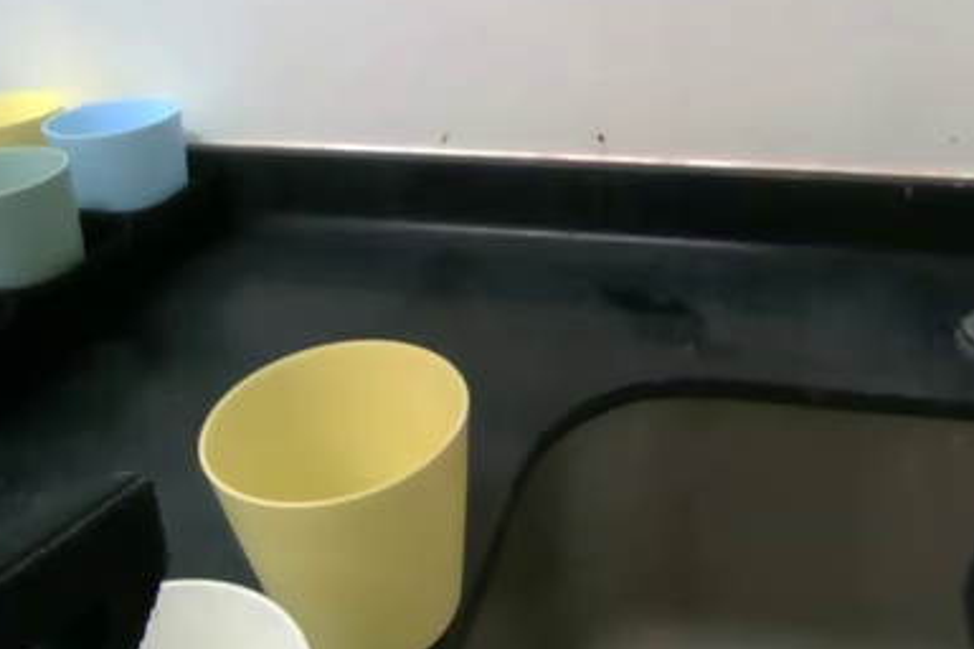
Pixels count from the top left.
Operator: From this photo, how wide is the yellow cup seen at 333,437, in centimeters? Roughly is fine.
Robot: Around 7 centimeters
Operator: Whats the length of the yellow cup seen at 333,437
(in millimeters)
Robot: Around 102 millimeters
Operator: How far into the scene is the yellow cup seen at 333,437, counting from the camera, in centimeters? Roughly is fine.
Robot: Around 28 centimeters
